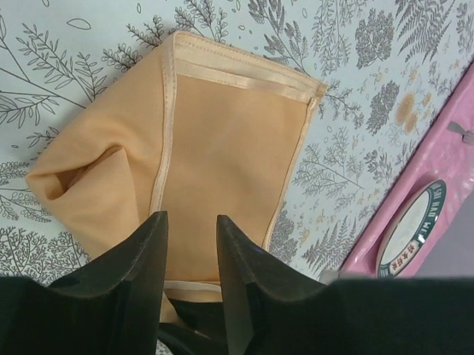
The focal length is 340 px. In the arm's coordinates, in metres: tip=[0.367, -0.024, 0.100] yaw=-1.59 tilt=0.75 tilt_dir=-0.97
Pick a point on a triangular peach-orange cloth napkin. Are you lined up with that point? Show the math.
Triangular peach-orange cloth napkin: at (196, 136)
Spot straight below the gripper: (128, 174)
Offset right in the image ≈ 0.061 m
Offset up in the image ≈ 0.006 m
Image right, in the arm's axes = (cos(yaw), sin(yaw)) = (cos(-1.59), sin(-1.59)) = (-0.019, -1.000)
Image up, in the arm's axes = (-sin(yaw), cos(yaw)) = (1.000, -0.019)
Move = offset right · image right + offset up · image up = 0.061 · (-0.019, -1.000) + 0.006 · (1.000, -0.019) = (0.005, -0.061) m
Goal = tip + move = (0.367, -0.024) + (0.005, -0.061) = (0.372, -0.085) m
Distance to move = √(0.005² + (-0.061)²) = 0.061 m
Lined up (within 0.02 m)? 0.061 ≥ 0.02, so no
